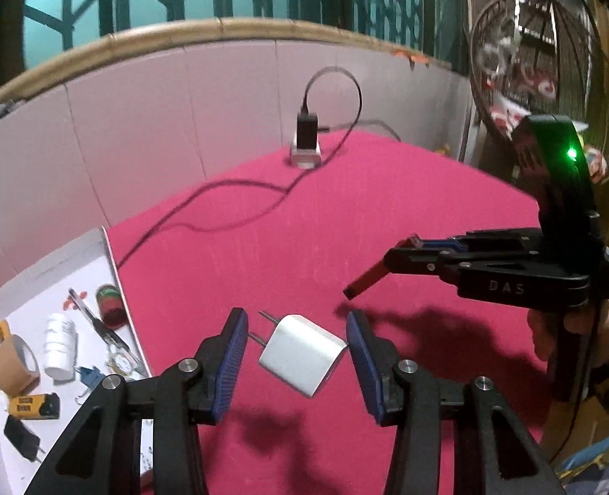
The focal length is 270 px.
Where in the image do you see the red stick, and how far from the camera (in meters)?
(365,280), 0.208 meters

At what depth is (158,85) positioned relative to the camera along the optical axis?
0.311 m

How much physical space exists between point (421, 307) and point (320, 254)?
125 mm

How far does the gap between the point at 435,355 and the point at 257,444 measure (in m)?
0.164

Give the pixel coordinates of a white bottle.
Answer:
(60, 346)

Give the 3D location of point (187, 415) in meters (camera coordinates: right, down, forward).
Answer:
(-0.031, 0.045, 0.056)

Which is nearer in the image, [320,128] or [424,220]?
[424,220]

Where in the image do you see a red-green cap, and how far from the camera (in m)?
(108, 303), 0.198 m

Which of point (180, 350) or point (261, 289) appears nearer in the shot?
point (180, 350)

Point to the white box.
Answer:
[40, 273]

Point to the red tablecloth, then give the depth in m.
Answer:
[343,238], 0.325 m

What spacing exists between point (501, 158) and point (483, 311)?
6.874 ft

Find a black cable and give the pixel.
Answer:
[226, 182]

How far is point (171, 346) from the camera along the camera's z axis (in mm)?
207

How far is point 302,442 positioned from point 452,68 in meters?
1.930

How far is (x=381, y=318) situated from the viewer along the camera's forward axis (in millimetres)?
235

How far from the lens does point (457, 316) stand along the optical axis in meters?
0.232

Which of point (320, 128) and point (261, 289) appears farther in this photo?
point (320, 128)

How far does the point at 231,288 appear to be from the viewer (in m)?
0.264

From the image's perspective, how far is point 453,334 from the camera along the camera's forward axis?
0.710 ft

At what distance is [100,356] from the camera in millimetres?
182

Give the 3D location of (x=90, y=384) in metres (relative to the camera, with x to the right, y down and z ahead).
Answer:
(-0.173, 0.110, 0.142)

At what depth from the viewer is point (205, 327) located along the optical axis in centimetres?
22.6
